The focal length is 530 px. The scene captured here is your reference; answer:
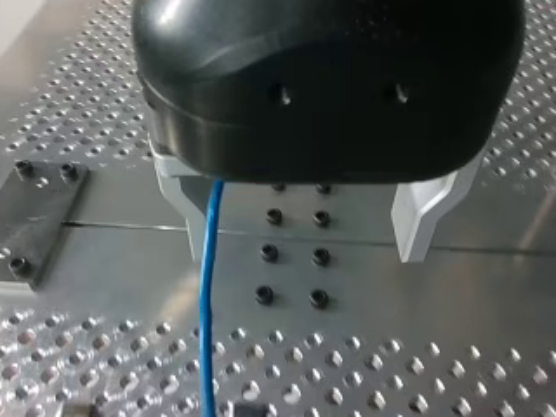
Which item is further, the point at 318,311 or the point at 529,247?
the point at 529,247

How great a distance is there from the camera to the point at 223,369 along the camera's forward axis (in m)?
0.262

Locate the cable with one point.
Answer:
(207,287)

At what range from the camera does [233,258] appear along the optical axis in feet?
1.019

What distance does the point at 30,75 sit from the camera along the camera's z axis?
1.447ft

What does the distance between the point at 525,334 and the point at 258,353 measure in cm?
14.0

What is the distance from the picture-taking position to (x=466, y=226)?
328 millimetres

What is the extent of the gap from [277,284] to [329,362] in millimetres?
54

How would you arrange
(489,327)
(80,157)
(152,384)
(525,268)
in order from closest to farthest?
1. (152,384)
2. (489,327)
3. (525,268)
4. (80,157)

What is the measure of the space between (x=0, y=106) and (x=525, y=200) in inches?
15.27

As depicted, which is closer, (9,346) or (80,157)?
(9,346)

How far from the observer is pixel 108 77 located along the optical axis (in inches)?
17.30

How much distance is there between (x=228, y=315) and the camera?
0.931ft

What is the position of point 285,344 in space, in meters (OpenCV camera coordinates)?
(0.004, 0.071, 0.271)

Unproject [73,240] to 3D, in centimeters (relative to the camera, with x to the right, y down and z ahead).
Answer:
(-12.4, 2.0, 31.9)

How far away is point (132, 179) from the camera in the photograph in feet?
1.166

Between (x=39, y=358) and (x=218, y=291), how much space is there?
9.7 centimetres

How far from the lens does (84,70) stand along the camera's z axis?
0.448 meters
